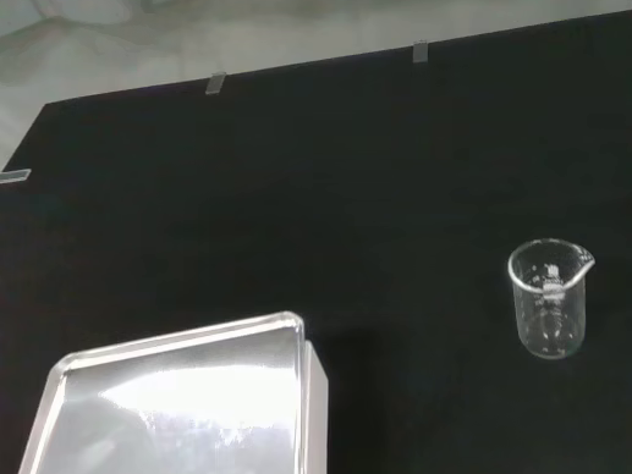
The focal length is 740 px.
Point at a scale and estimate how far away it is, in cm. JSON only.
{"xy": [171, 451], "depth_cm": 47.2}
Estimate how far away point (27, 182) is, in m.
0.862
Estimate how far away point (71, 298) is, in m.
0.708
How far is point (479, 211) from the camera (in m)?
0.687
